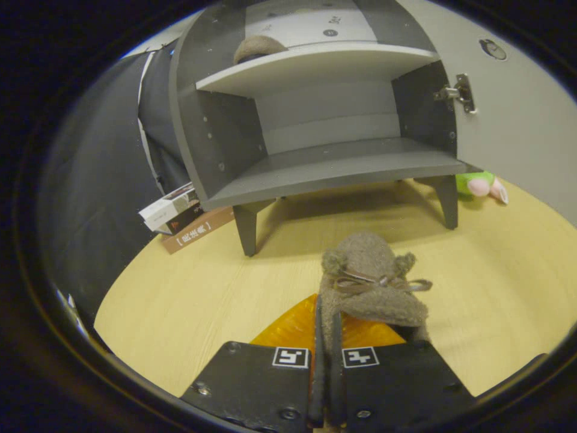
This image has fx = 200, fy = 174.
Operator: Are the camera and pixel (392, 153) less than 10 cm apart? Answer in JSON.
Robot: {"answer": false}
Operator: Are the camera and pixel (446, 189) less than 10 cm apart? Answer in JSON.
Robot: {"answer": false}
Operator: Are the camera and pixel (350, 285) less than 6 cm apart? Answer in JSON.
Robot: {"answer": false}
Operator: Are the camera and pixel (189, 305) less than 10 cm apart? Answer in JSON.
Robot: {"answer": false}
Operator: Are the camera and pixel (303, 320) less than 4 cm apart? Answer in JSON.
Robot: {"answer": false}
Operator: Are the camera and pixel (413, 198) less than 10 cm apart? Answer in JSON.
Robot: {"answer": false}
